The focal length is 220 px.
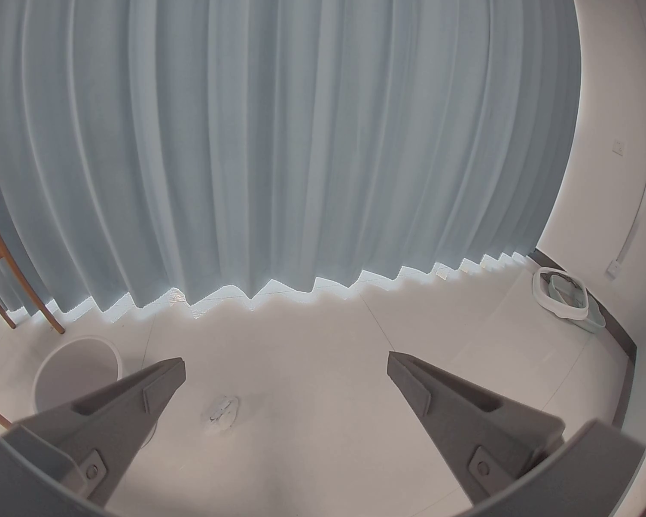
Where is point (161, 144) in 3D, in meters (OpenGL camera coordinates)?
(-0.369, 0.269, -0.394)

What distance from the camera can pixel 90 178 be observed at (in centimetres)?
34.7

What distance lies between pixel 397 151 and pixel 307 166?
0.27 m

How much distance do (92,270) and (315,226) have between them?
770 millimetres

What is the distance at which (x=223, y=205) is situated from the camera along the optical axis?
1.901 ft

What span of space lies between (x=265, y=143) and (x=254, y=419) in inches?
27.22

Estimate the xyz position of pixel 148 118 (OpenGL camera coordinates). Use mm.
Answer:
(-381, 317, -348)

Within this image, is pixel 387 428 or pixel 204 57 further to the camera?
pixel 387 428

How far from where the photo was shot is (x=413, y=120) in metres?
0.55

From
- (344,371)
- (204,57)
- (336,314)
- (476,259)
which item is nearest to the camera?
(204,57)

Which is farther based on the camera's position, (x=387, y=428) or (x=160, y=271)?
(x=160, y=271)

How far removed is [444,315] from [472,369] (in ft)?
0.79

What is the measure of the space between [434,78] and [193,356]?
3.497 feet

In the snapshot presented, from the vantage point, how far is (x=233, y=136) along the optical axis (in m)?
0.47

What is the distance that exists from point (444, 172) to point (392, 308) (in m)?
0.52

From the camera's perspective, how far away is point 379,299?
2.839 feet

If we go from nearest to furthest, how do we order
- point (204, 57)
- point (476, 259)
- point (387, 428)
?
point (204, 57)
point (387, 428)
point (476, 259)

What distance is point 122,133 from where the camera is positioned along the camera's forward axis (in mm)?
378

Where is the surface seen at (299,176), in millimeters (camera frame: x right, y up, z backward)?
(-61, 224, -587)

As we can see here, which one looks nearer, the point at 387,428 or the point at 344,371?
the point at 387,428

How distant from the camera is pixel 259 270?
2.456ft

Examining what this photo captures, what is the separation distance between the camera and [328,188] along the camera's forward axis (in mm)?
617

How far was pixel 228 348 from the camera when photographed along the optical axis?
2.000ft
